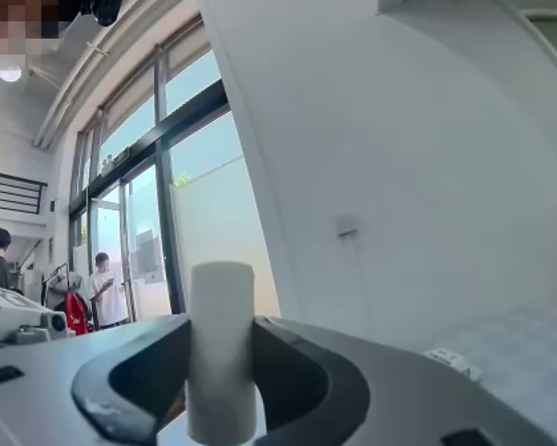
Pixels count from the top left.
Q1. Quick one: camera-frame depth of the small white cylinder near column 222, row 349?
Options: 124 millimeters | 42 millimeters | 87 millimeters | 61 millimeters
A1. 87 millimeters

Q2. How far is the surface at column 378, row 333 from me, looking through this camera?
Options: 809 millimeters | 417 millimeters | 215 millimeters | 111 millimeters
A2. 809 millimeters

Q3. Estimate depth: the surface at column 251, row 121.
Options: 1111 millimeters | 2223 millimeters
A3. 1111 millimeters

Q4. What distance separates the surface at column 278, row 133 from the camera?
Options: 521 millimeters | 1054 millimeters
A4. 1054 millimeters

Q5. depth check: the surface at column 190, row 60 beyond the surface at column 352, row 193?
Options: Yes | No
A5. Yes

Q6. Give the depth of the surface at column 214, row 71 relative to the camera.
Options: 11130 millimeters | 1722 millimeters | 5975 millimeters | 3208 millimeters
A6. 1722 millimeters

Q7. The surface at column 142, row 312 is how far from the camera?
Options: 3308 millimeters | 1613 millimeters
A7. 1613 millimeters

